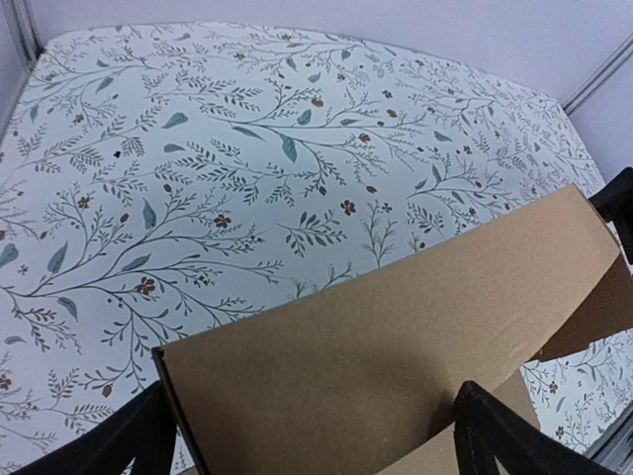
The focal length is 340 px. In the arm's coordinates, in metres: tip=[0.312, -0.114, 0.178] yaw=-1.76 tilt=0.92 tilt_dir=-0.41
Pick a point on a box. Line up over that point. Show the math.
Box: pixel (339, 381)
Going straight down, the gripper lands at: (314, 407)
Gap right in the picture ~ 0.006 m
Gap up in the picture ~ 0.008 m
Picture right, in the arm's axes = (cos(yaw), sin(yaw)) = (cos(-1.76), sin(-1.76)) = (-0.188, -0.982)
Picture up, in the arm's axes = (-sin(yaw), cos(yaw)) = (0.982, -0.188)
Move = gap right * picture right + gap up * picture up = 0.006 * (-0.188, -0.982) + 0.008 * (0.982, -0.188) = (0.007, -0.007) m
Target = tip + move = (0.312, -0.114) + (0.007, -0.007) = (0.319, -0.121) m
Length of the move = sqrt(0.007**2 + (-0.007)**2) = 0.010 m
Lined up already (within 0.02 m)? 0.010 < 0.02, so yes
